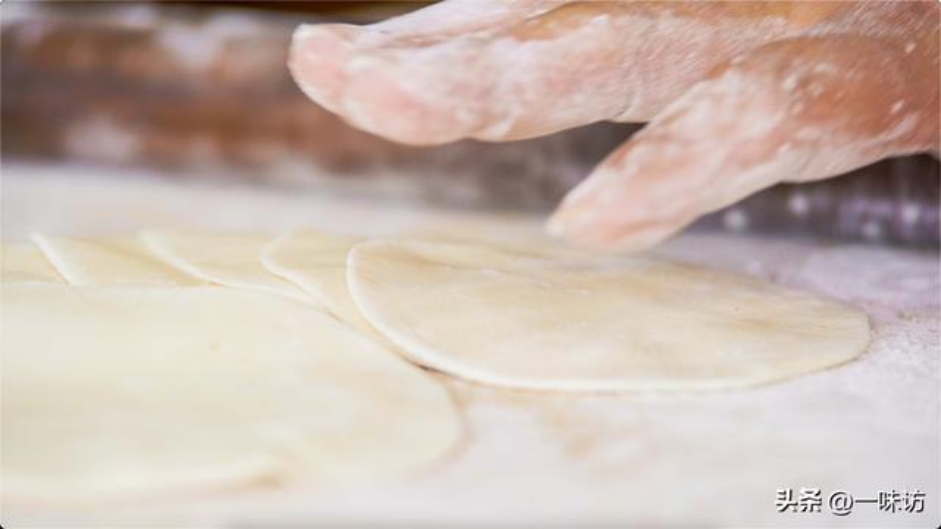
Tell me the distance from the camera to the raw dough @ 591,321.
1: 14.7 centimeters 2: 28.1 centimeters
2
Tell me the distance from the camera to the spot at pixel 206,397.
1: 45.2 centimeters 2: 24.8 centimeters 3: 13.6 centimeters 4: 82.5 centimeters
2
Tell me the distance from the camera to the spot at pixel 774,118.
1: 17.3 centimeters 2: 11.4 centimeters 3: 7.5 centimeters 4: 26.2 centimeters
4
